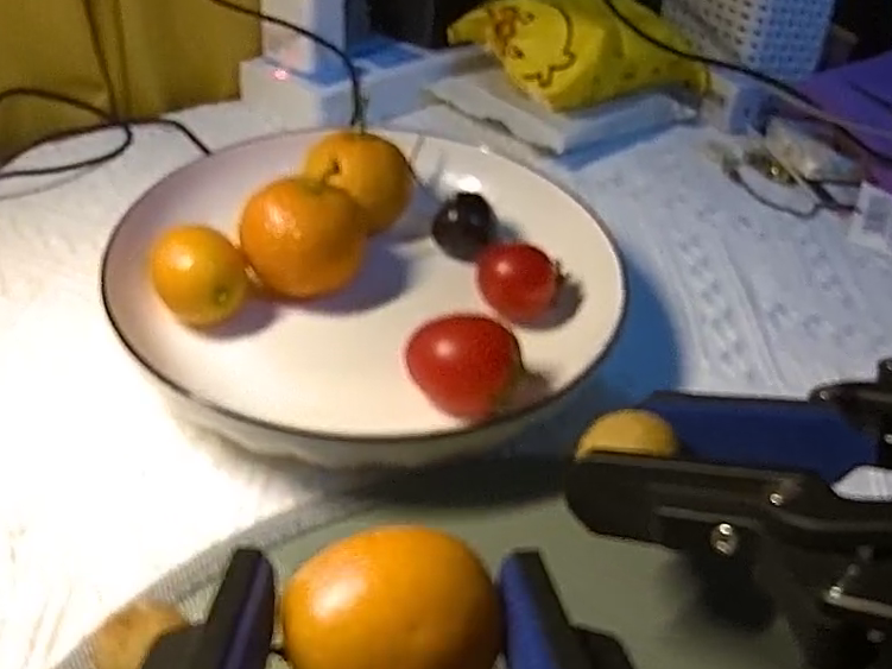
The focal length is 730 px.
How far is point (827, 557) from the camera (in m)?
0.094
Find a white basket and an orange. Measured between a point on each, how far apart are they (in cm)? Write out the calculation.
White basket: pixel (753, 7), depth ≈ 37.3 cm
Orange: pixel (390, 619), depth ≈ 10.3 cm
Gap in the image plane ≈ 36.6 cm
Depth gap = 37.3 - 10.3 = 27.0 cm
Total distance = √(gap in the image plane² + depth gap²) = √(36.6² + 27.0²) = 45.5 cm
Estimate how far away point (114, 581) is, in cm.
17.8
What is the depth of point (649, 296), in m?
0.277
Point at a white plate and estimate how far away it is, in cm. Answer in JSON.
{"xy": [311, 378], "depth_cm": 22.9}
